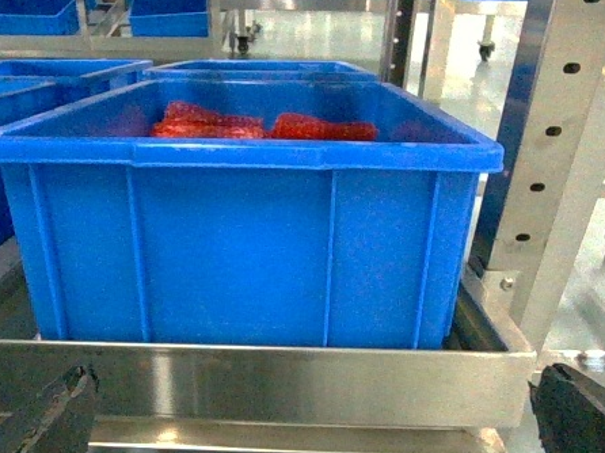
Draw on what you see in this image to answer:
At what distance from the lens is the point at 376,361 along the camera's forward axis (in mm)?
396

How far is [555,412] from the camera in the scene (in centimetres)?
9.7

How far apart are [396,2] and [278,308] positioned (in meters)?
0.80

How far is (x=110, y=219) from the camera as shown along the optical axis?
0.37 m

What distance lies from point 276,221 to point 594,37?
0.28 m

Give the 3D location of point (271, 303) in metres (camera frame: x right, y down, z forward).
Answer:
(-0.023, 0.056, 0.396)

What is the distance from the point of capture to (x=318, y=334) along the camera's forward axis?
407 millimetres

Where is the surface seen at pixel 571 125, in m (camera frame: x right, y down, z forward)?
(0.214, -0.080, 0.456)

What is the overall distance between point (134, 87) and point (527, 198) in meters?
0.48

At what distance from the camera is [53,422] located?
0.254 ft

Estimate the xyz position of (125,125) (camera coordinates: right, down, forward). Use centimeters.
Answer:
(-21.1, -12.0, 64.1)

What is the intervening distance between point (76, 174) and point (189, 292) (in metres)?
0.11

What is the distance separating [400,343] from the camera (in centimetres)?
41.3

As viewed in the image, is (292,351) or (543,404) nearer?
(543,404)

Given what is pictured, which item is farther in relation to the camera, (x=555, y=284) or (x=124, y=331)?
(x=555, y=284)

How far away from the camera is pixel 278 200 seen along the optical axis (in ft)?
1.20

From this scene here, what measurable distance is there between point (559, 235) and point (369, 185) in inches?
10.60

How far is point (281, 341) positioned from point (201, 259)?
0.291 ft

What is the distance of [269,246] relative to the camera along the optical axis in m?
0.38

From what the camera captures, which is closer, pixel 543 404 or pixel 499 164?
pixel 543 404

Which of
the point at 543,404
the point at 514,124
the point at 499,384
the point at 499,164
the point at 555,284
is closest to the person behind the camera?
the point at 543,404

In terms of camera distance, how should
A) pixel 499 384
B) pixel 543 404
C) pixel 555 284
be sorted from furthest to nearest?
pixel 555 284, pixel 499 384, pixel 543 404

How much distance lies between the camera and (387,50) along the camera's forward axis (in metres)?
1.06
